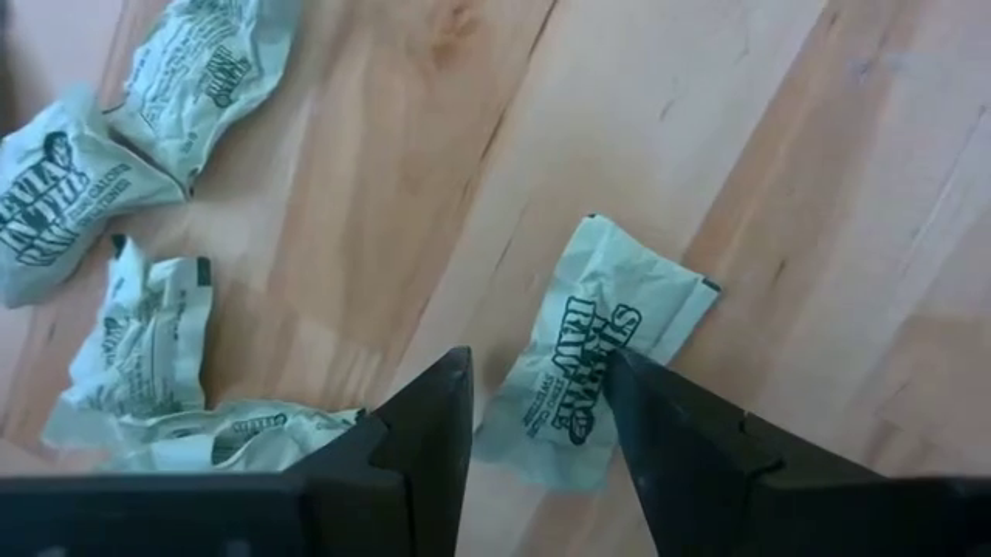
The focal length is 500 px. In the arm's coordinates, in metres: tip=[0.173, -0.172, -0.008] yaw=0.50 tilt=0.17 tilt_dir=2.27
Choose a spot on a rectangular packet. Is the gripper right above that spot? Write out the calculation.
Rectangular packet: pixel (135, 364)
Spot straight below the gripper: (546, 370)
Error right in the picture ~ -0.092 m
Error up in the picture ~ 0.001 m
Picture right, in the arm's axes = (cos(yaw), sin(yaw)) = (cos(0.50), sin(0.50)) = (0.878, 0.479)
Picture up, in the arm's axes = (-sin(yaw), cos(yaw)) = (-0.479, 0.878)
Move = error right * picture right + error up * picture up = -0.092 * (0.878, 0.479) + 0.001 * (-0.479, 0.878) = (-0.081, -0.043) m
Target = tip + move = (0.173, -0.172) + (-0.081, -0.043) = (0.092, -0.215) m
Distance to move = sqrt((-0.081)**2 + (-0.043)**2) = 0.092 m
Lined up (within 0.02 m)? 0.092 >= 0.02, so no
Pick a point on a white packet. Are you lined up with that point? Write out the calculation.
White packet: pixel (624, 299)
Spot straight below the gripper: (546, 370)
Error right in the picture ~ 0.015 m
Error up in the picture ~ 0.017 m
Picture right, in the arm's axes = (cos(yaw), sin(yaw)) = (cos(0.50), sin(0.50)) = (0.878, 0.479)
Picture up, in the arm's axes = (-sin(yaw), cos(yaw)) = (-0.479, 0.878)
Move = error right * picture right + error up * picture up = 0.015 * (0.878, 0.479) + 0.017 * (-0.479, 0.878) = (0.005, 0.022) m
Target = tip + move = (0.173, -0.172) + (0.005, 0.022) = (0.178, -0.150) m
Distance to move = sqrt(0.005**2 + 0.022**2) = 0.023 m
Lined up (within 0.02 m)? 0.023 >= 0.02, so no
